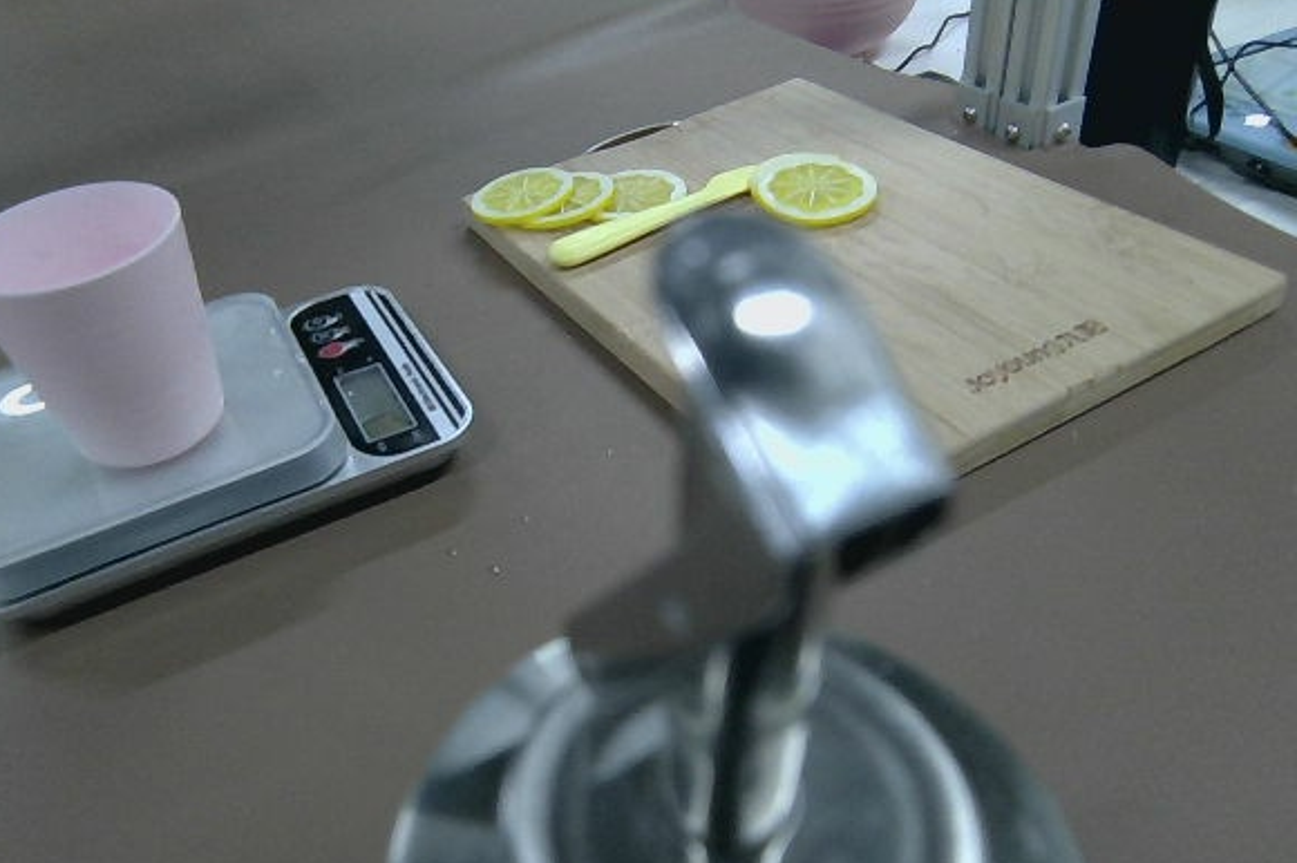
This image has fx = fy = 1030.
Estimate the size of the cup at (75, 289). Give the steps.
True size ≈ 10.1 cm
Opposite edges: (53, 194), (118, 465)
Apparent size = √((118 − 53)² + (465 − 194)²) = 279 px
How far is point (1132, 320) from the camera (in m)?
0.416
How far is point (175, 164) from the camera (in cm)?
72.7
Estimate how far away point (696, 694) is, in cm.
12.8
